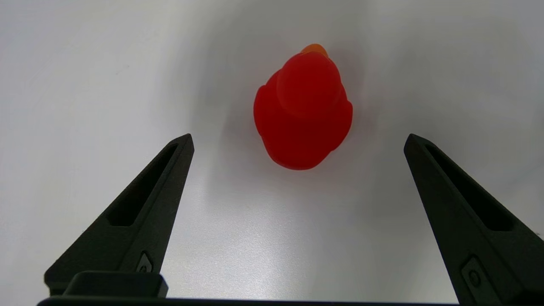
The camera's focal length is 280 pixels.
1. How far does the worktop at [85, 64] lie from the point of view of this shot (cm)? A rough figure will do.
17 cm.
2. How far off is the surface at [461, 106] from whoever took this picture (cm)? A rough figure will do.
16 cm.
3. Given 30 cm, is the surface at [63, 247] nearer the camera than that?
Yep.
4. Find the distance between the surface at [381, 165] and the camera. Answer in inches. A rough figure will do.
6 in.
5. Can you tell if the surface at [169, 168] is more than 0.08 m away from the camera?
Yep.
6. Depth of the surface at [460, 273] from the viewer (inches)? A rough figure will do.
3 in.
